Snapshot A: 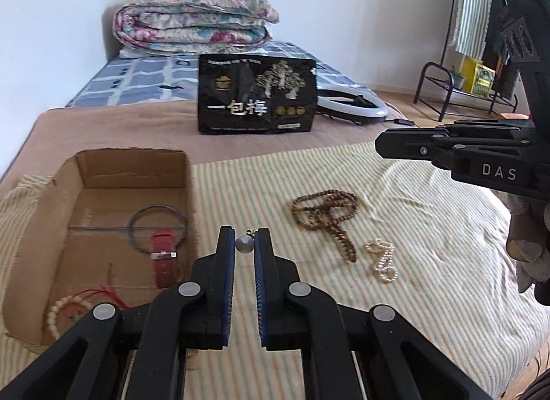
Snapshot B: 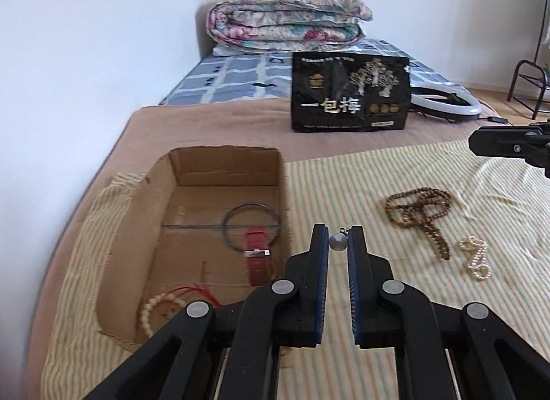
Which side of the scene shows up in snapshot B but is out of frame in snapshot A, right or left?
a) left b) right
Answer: a
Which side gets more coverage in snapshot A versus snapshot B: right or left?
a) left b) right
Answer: b
